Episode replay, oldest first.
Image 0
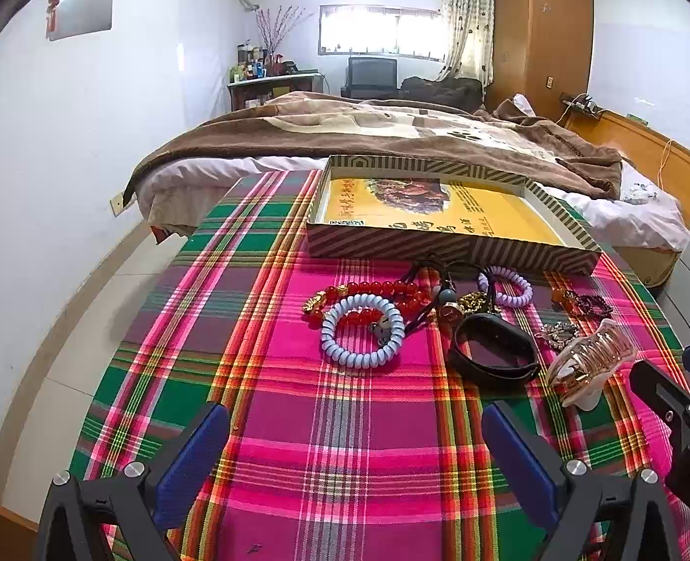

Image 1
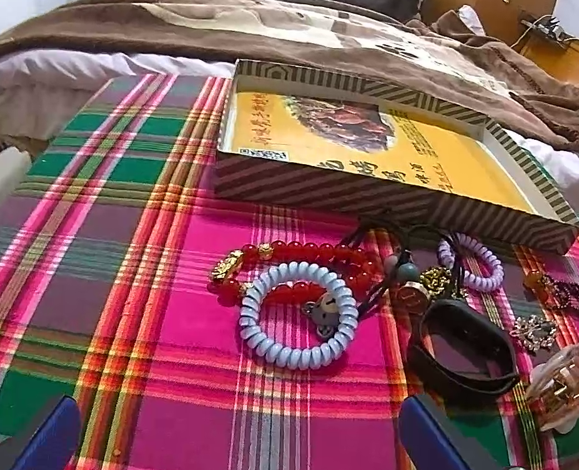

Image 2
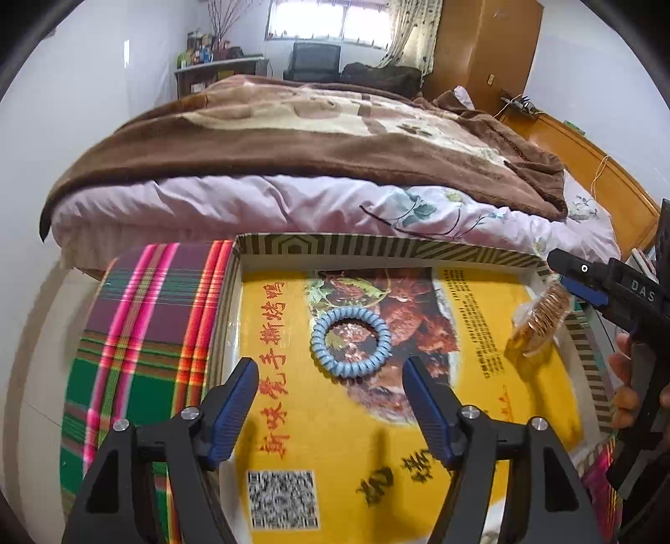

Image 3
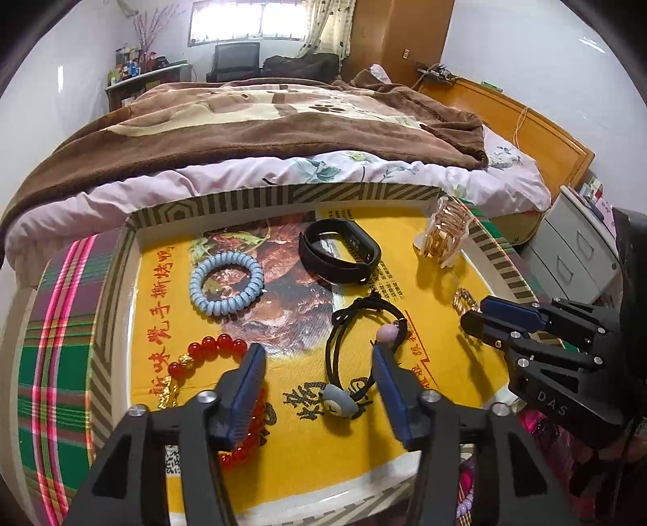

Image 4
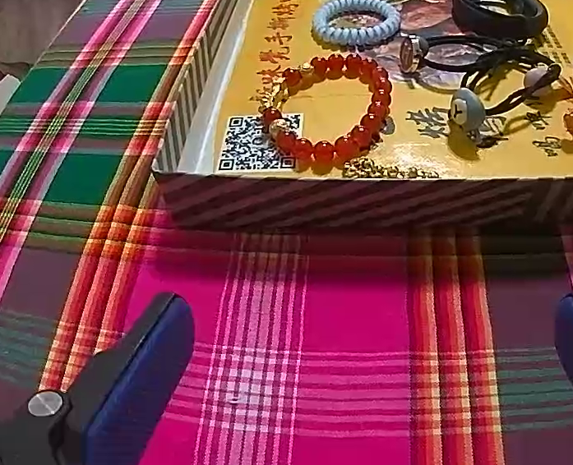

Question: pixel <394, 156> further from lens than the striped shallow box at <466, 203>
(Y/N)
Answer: Y

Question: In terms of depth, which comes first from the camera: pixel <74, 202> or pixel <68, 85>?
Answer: Pixel <74, 202>

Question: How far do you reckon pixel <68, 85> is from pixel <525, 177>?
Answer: Approx. 27.4 cm

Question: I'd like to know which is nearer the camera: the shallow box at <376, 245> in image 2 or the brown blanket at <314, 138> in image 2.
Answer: The shallow box

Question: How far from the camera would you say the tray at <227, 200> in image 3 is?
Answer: Approx. 19.5 cm

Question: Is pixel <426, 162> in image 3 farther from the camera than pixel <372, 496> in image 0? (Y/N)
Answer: Y

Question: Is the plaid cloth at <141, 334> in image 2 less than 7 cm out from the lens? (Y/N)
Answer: N

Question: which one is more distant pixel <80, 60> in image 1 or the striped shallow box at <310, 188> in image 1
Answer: Pixel <80, 60> in image 1

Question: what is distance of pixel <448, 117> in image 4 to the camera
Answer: Approx. 23.7 cm

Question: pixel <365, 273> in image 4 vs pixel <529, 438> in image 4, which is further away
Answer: Pixel <365, 273> in image 4

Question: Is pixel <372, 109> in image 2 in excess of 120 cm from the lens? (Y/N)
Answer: N

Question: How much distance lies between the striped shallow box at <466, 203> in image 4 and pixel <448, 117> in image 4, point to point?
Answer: Approx. 7.1 cm

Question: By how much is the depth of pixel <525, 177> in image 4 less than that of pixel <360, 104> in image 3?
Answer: 78.9 cm

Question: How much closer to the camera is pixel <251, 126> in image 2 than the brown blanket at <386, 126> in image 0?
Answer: 48.0 cm

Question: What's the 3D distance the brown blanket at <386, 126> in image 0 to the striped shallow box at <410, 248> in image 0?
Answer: Approx. 92.0 cm

